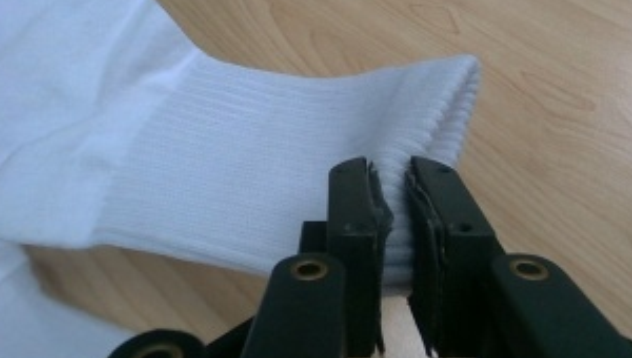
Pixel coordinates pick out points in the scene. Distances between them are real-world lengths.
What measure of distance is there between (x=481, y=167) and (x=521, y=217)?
26 millimetres

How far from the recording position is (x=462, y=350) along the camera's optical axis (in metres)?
0.07

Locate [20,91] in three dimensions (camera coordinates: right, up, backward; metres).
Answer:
(-0.099, 0.029, -0.160)

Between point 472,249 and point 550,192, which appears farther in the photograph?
point 550,192

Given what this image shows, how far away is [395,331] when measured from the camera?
0.511 ft

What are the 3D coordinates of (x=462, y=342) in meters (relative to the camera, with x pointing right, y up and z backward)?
(0.024, -0.026, -0.073)

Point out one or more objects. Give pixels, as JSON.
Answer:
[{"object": "cuff", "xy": [270, 165]}]

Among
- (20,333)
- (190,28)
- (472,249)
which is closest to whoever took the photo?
(472,249)

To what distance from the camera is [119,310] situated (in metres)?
0.17

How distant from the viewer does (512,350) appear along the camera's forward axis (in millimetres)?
60

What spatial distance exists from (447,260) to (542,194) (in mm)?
130

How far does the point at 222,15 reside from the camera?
0.24 meters

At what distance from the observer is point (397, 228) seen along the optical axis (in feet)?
0.29

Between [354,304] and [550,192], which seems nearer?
[354,304]

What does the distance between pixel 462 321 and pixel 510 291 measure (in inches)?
0.47

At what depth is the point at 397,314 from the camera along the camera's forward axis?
15.9 centimetres

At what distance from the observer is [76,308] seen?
0.545 feet

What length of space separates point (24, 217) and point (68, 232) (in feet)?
0.04
